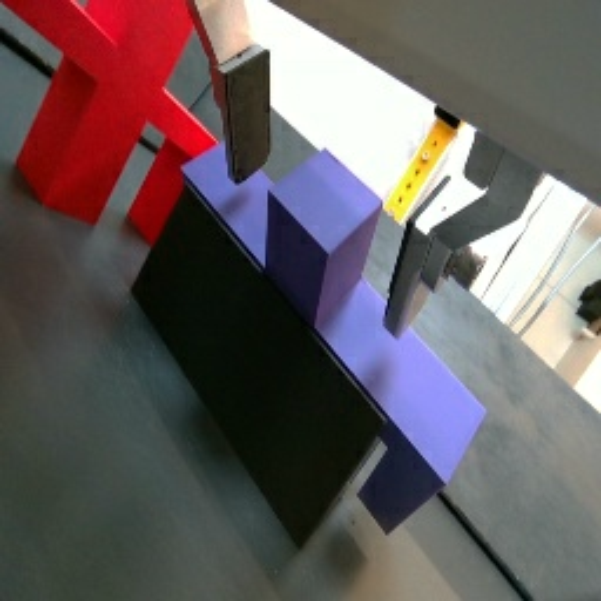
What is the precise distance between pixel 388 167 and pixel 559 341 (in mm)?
4660

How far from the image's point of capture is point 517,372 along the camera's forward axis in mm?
401

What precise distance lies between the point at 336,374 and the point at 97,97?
0.472 ft

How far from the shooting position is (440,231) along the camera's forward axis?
0.346 ft

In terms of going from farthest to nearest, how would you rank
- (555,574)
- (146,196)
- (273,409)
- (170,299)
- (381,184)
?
(381,184)
(555,574)
(146,196)
(170,299)
(273,409)

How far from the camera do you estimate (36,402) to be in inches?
3.85

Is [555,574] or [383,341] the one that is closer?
[383,341]

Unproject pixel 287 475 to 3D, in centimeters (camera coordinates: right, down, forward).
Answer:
(-0.2, 4.9, 14.0)

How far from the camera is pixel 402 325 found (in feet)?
0.440

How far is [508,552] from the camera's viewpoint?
0.310m

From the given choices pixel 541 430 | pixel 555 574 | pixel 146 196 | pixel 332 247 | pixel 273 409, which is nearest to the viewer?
pixel 332 247

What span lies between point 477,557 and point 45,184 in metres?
0.348

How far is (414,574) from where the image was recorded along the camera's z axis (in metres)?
0.189

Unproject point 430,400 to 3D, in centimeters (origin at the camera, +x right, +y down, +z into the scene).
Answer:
(5.1, 2.7, 13.7)

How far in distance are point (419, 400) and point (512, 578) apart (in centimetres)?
26.0

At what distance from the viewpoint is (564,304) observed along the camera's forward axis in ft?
14.151

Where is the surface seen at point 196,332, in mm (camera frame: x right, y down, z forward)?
(-43, 10, 163)

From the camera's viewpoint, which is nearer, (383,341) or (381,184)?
(383,341)

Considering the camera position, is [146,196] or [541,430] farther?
[541,430]

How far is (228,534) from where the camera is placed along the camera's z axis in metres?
0.116

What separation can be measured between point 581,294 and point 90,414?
563.0 centimetres

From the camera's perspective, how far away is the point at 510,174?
0.289ft

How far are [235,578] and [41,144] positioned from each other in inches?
6.87
